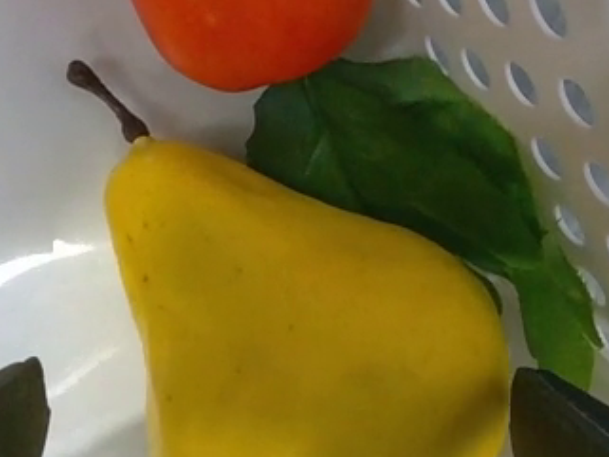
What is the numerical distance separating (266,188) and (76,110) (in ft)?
0.150

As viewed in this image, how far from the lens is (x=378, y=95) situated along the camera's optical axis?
0.519 feet

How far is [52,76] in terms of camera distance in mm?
167

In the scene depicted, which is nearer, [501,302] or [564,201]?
[564,201]

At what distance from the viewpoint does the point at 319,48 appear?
5.77 inches

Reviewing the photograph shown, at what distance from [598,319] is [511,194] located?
30 millimetres

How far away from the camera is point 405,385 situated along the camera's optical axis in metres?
0.137

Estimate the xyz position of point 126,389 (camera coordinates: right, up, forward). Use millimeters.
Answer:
(-43, -39, 197)

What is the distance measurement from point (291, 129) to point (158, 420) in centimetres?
6.0

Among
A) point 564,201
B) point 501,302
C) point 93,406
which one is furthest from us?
point 93,406

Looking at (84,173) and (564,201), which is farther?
(84,173)

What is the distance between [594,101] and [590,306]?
0.053 meters

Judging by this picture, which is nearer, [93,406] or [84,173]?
[84,173]

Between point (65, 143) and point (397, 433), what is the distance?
91 mm

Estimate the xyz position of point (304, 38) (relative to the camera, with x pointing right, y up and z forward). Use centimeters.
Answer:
(0.0, 3.2, 14.3)

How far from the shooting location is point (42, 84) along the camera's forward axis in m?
0.167

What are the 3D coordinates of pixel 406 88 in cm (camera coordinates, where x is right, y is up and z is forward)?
(2.0, 2.7, 15.9)

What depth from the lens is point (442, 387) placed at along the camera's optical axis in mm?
139

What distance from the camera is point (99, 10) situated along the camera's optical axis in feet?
0.542

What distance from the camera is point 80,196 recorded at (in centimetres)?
17.8

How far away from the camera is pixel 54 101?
6.66 inches

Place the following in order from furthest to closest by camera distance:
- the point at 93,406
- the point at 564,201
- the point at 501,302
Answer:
1. the point at 93,406
2. the point at 501,302
3. the point at 564,201
